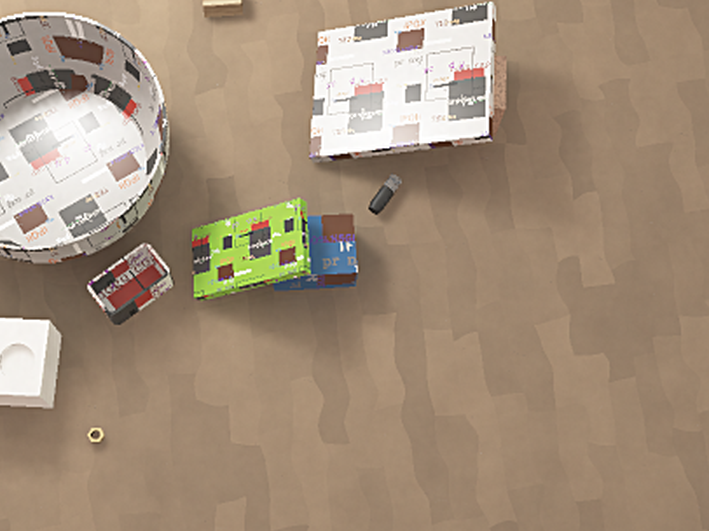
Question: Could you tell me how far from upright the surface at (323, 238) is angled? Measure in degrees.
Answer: 90

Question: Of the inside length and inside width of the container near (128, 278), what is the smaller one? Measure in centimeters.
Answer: 3.4

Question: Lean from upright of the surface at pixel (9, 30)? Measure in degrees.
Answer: 3

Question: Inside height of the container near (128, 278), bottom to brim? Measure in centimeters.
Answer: 2.9

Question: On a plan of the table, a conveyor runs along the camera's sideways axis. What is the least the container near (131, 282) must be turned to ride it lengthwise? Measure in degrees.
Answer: 39

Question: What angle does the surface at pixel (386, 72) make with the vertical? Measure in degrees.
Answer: 66

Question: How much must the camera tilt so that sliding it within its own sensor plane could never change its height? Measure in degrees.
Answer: 20

